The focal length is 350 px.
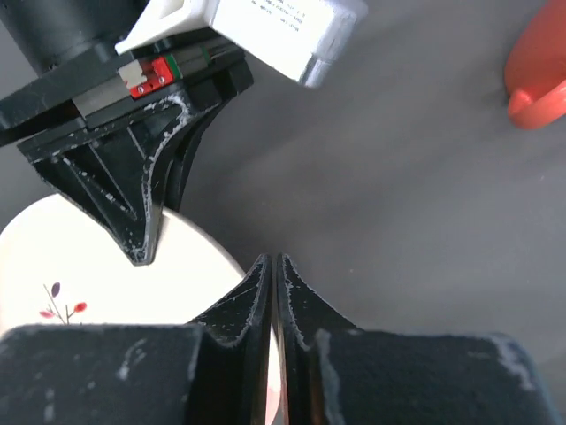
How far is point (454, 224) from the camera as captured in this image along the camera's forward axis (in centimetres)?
25.0

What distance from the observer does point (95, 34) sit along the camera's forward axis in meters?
0.124

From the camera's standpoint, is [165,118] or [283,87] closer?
[165,118]

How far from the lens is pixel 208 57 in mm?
133

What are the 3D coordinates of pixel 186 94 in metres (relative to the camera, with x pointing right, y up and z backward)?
(-0.034, 0.042, -0.121)

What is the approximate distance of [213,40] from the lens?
0.137 metres

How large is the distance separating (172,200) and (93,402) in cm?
17.2

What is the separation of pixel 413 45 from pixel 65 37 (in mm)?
228

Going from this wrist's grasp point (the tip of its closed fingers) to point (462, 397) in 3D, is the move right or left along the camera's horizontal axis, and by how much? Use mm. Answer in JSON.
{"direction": "right", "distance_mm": 20}

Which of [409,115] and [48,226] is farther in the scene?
[409,115]

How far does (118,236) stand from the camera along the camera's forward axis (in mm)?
188

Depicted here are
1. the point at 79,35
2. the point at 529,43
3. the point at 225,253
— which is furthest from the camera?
the point at 529,43

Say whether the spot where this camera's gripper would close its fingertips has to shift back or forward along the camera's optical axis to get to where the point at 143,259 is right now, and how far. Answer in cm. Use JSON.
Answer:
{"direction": "forward", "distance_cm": 4.7}

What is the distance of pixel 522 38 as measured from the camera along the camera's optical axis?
0.749 feet

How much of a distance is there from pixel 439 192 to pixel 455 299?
7.8 cm

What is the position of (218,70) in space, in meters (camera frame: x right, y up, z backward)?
(-0.026, 0.059, -0.140)

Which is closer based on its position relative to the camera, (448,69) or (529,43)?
(529,43)

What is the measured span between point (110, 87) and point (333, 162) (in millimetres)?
166

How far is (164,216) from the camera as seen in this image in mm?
187

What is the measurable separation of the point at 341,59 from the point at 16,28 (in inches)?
7.87

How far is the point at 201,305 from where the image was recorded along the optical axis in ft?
0.713

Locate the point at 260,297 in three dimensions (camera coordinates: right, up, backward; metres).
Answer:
(-0.006, -0.023, -0.097)

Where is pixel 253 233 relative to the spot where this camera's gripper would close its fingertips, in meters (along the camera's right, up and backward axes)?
(-0.018, 0.007, -0.111)

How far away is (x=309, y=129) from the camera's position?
25.9cm

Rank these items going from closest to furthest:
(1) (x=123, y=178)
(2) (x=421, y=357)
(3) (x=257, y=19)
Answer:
(2) (x=421, y=357)
(3) (x=257, y=19)
(1) (x=123, y=178)

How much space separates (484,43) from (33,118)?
28.6 cm

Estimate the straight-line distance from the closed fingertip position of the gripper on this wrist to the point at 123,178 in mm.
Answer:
81
